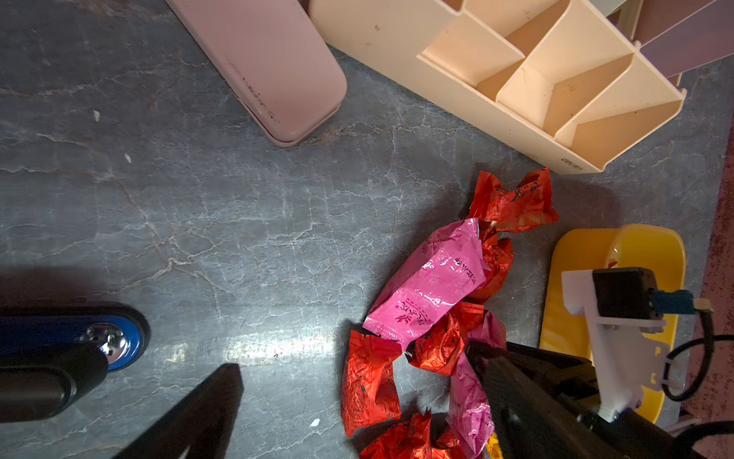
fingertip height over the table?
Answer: The tips are 5.5 in up.
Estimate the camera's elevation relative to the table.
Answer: It's 8.8 in up.
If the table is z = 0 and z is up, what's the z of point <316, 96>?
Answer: Its height is 1.2 in.
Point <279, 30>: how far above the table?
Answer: It's 1.2 in up.
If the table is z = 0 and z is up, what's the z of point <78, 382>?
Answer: Its height is 2.1 in.
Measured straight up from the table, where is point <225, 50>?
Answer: Its height is 1.2 in.
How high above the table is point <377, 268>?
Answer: It's 0.0 in up.
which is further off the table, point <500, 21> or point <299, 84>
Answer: Point <500, 21> is higher.
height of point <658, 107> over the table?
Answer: It's 3.2 in up.
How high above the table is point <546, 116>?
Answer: Its height is 1.3 in.
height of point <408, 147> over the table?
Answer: Its height is 0.0 in.
